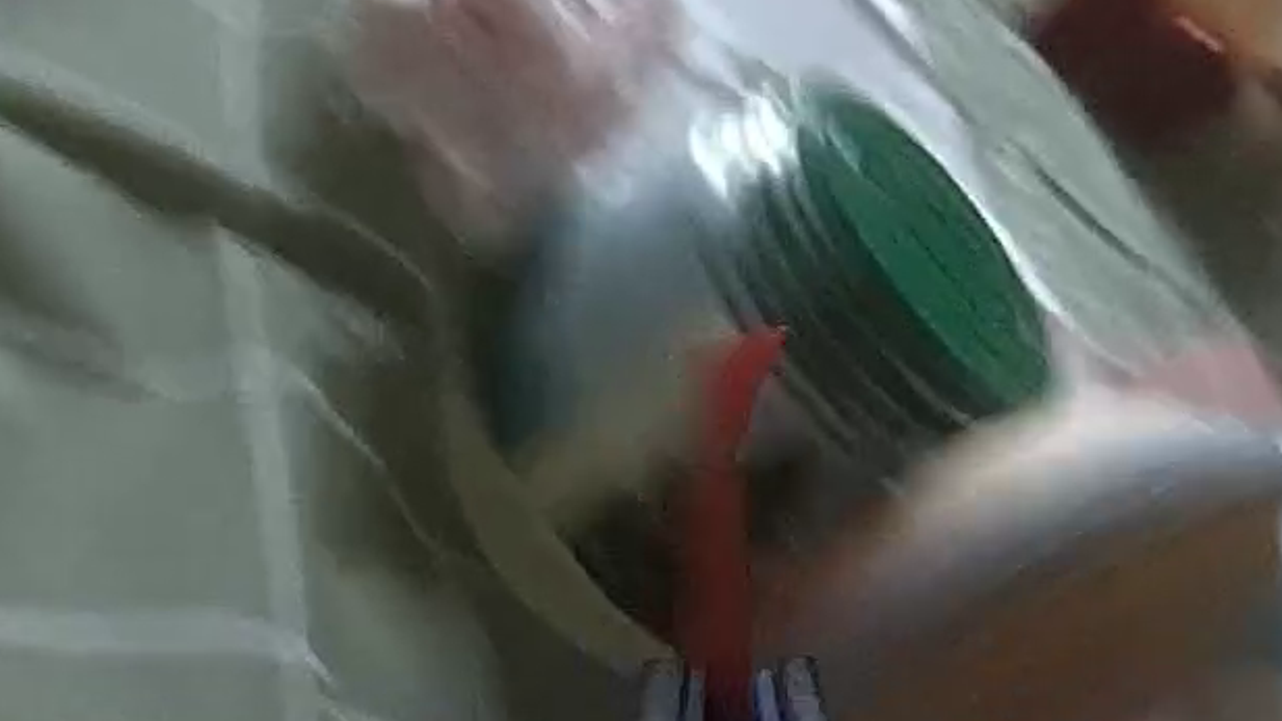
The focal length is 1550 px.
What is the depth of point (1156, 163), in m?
1.180
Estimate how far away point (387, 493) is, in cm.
21.4
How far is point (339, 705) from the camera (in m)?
0.178
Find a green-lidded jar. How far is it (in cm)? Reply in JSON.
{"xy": [794, 210], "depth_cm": 22.2}
